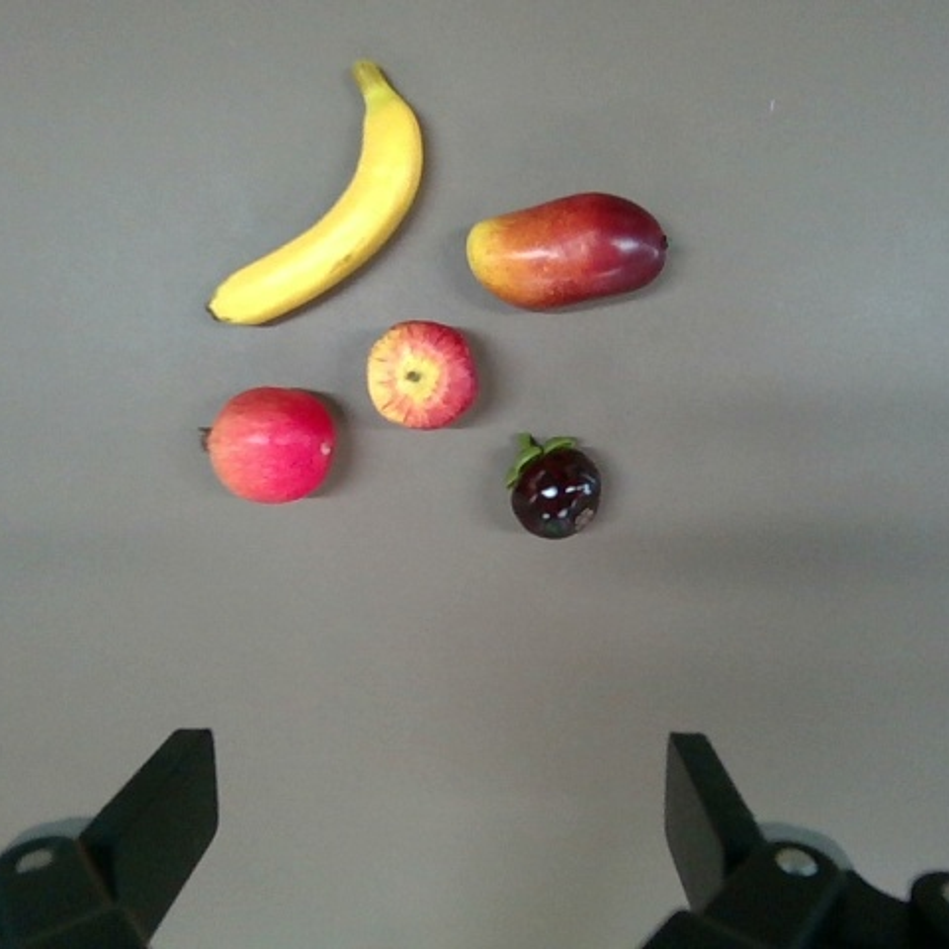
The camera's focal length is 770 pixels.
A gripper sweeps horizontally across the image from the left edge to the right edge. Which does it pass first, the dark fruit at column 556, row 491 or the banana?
the banana

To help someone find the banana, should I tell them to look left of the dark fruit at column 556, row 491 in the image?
yes

